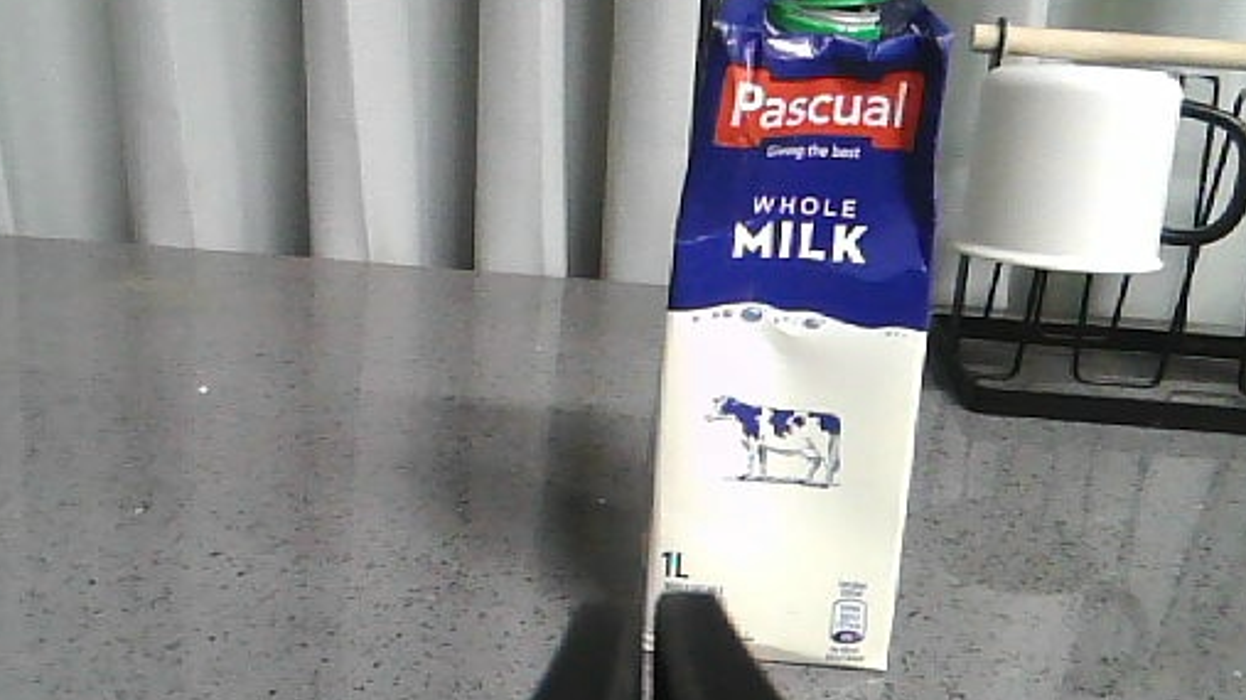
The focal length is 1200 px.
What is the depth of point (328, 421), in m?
0.513
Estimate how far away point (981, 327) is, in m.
0.676
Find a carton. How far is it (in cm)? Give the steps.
Location: (797, 310)
Opposite edges: (670, 295), (929, 320)
Apparent size = √((929 − 670)² + (320 − 295)²) = 260 px
Real size ≈ 7.0 cm
Depth = focal length × real size / apparent size = 1200 × 7.0 / 260 = 32.3 cm
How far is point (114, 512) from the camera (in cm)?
42.3
